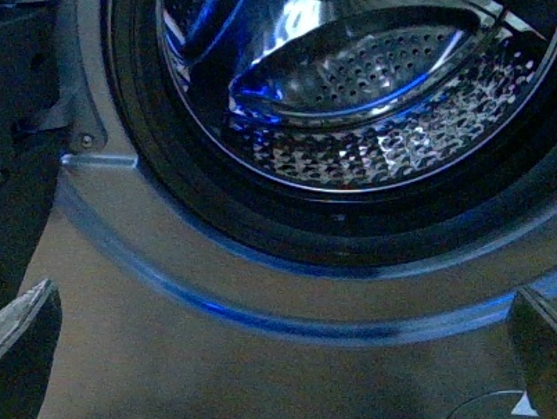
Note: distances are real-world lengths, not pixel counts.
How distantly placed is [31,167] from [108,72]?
0.084 m

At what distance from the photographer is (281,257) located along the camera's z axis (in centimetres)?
48.7

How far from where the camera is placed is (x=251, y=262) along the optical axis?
477 millimetres

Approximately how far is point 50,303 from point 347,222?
42.6 cm

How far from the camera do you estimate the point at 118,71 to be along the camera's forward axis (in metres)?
0.378

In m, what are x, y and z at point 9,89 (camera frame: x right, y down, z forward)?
(-0.161, -0.072, 0.316)

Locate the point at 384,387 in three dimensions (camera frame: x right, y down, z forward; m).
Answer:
(0.105, 0.178, 0.567)

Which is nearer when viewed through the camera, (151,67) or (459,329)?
(151,67)

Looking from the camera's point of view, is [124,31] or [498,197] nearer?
[124,31]

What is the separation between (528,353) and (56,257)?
43.2 cm

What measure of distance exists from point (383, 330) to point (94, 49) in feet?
1.158

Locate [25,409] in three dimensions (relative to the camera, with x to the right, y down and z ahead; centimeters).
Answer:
(-4.0, 3.2, 8.4)

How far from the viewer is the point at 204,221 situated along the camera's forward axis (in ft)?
1.514

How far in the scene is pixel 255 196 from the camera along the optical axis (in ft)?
1.618

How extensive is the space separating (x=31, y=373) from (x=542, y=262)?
47.5cm

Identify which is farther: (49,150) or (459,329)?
(459,329)

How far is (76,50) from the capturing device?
363 mm

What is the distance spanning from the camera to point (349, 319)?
1.703 ft

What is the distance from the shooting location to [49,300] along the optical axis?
9.1 cm

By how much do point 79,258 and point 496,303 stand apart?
0.367 meters

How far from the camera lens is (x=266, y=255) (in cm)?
48.4
